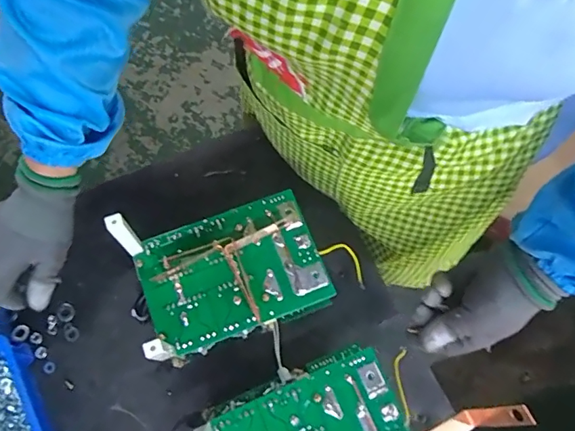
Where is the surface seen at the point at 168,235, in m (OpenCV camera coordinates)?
(-0.114, 0.019, 0.435)

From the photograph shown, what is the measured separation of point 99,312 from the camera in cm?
53.5

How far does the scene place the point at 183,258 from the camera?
1.390 feet

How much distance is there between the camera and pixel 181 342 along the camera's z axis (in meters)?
0.405

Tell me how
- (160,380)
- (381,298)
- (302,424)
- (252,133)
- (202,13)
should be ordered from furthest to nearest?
(202,13)
(252,133)
(381,298)
(160,380)
(302,424)

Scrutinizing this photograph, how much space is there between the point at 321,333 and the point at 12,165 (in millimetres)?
1204

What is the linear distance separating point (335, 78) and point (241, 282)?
221 mm

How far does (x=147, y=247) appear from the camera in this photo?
0.427m

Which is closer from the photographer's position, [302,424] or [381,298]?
[302,424]

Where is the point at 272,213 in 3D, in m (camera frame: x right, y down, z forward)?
(-0.016, -0.002, 0.451)

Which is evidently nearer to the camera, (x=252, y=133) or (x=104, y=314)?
(x=104, y=314)

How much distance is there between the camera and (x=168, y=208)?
57.4 centimetres

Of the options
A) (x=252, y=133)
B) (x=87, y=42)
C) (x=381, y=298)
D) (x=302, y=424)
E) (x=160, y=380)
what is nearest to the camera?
(x=87, y=42)

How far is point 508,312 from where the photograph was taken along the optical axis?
42.6 cm

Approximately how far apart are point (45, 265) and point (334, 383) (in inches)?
11.45

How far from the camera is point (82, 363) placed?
0.513m

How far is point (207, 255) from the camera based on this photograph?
0.430 metres

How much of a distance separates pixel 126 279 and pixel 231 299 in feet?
0.627

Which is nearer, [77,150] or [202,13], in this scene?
[77,150]

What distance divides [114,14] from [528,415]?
449mm

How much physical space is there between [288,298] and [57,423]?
29.6 centimetres

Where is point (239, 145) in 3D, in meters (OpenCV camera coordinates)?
(-0.067, -0.095, 0.625)

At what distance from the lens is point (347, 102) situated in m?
0.293
